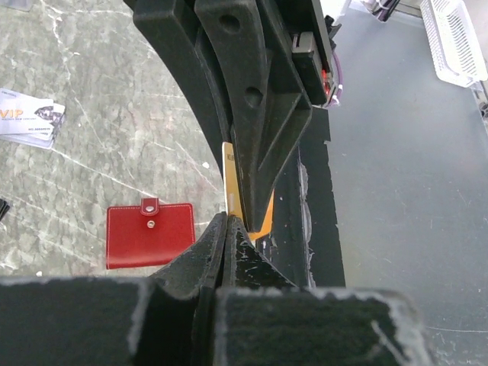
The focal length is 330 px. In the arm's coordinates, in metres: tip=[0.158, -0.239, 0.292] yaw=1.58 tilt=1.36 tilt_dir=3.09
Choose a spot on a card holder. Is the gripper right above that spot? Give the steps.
Card holder: pixel (151, 228)
Spot straight below the gripper: (183, 300)
Error right in the picture: about -0.047 m
Error up in the picture: about 0.081 m
Picture right, in the arm's axes = (cos(yaw), sin(yaw)) = (cos(1.58), sin(1.58)) = (-0.009, 1.000)
Picture up, in the arm's axes = (-sin(yaw), cos(yaw)) = (-1.000, -0.009)
Move = error right * picture right + error up * picture up = -0.047 * (-0.009, 1.000) + 0.081 * (-1.000, -0.009) = (-0.081, -0.048) m
New position = tip + move = (0.158, -0.239) + (-0.081, -0.048) = (0.077, -0.287) m
Length of the move = sqrt((-0.081)^2 + (-0.048)^2) = 0.094 m
Lined up (within 0.02 m)? 0.094 >= 0.02, so no
